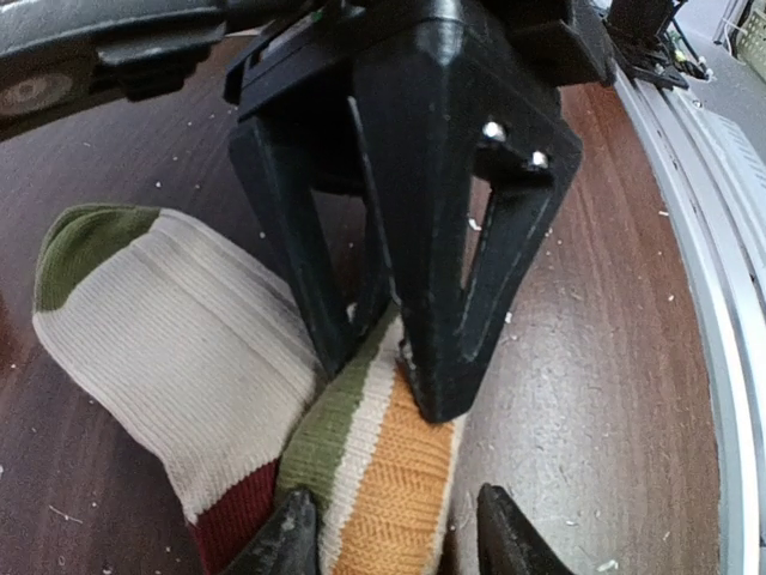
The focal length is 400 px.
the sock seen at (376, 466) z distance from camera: 0.081 metres
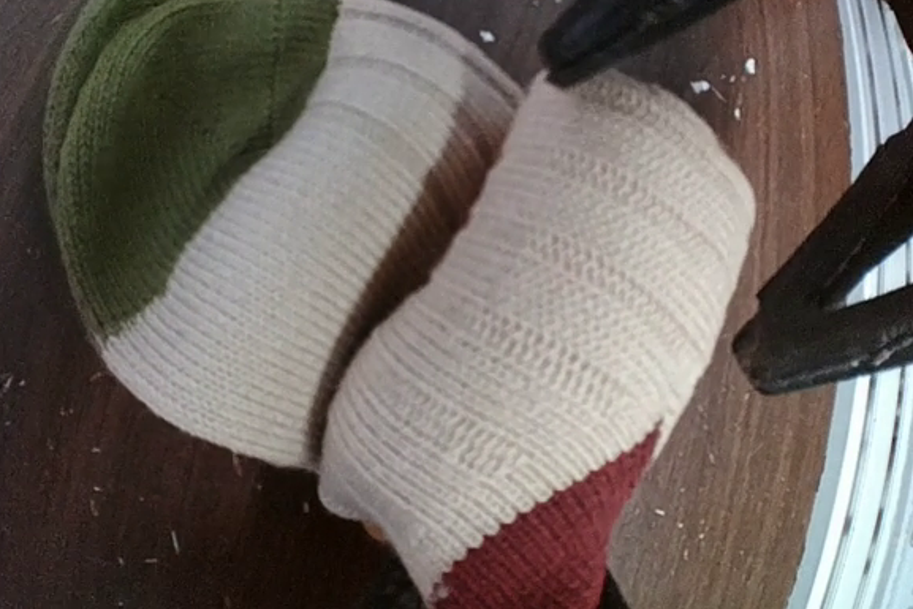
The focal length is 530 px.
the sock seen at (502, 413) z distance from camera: 0.060 metres
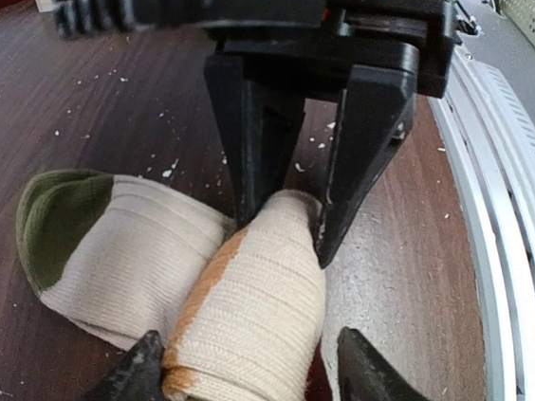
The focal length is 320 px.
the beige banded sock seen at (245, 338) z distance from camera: 0.082 metres
